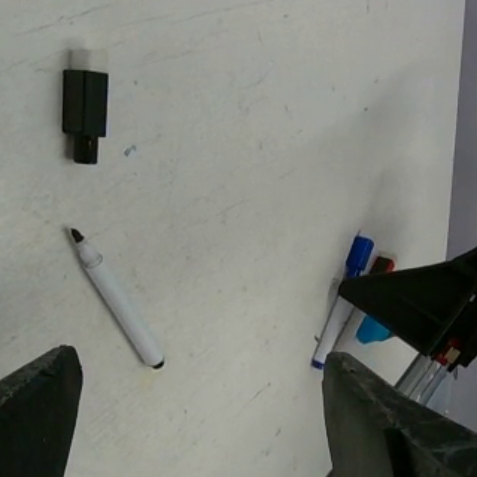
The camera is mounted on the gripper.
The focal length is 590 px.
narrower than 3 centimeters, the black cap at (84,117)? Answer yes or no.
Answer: Yes.
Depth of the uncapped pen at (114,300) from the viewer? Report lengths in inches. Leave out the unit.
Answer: 10.0
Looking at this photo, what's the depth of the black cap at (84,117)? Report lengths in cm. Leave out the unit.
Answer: 21.0
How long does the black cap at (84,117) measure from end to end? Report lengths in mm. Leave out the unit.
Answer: 33
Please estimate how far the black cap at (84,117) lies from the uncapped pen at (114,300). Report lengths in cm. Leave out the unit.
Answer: 7.9
